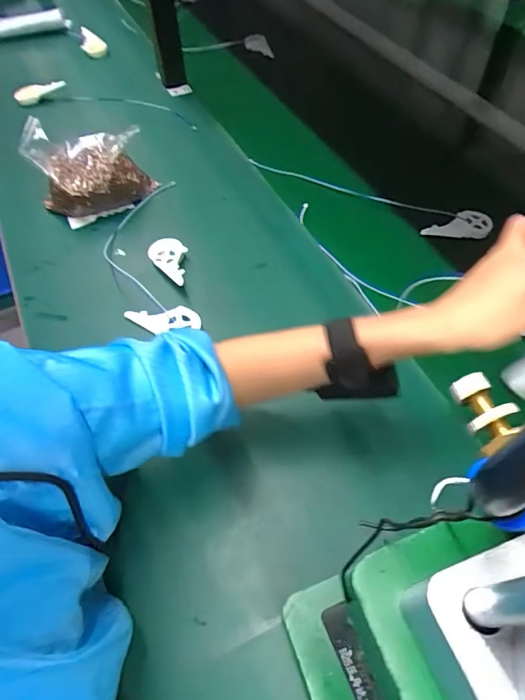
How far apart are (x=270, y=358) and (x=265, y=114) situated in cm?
98.7

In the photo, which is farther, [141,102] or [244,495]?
[141,102]

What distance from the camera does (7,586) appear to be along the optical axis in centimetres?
22.4

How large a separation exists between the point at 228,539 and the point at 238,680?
0.103 m

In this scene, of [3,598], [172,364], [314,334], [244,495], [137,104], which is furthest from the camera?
[137,104]

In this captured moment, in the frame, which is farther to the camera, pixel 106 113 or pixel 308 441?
pixel 106 113

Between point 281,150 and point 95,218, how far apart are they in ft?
2.395

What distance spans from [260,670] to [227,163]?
66.7 cm

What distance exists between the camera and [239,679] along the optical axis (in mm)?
349

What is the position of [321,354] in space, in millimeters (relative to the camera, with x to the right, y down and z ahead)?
(47, 4, 357)

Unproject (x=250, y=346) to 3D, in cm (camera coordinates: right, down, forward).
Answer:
(-1.0, -0.3, 37.5)

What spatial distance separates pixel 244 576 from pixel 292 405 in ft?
0.543

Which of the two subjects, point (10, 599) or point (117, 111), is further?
point (117, 111)

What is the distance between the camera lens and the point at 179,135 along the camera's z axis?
0.817 meters

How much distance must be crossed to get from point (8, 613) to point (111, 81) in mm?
1044

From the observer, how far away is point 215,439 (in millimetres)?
474

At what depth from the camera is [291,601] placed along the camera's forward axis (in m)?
0.338

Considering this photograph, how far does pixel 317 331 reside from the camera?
372mm

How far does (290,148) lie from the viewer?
1220 mm

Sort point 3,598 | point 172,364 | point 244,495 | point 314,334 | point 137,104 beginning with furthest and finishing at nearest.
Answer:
point 137,104 > point 244,495 > point 314,334 > point 172,364 > point 3,598

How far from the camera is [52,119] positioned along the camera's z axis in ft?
3.053

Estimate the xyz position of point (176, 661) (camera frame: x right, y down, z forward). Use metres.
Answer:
(-0.068, 0.245, 0.354)

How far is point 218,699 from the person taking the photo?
34.2 cm
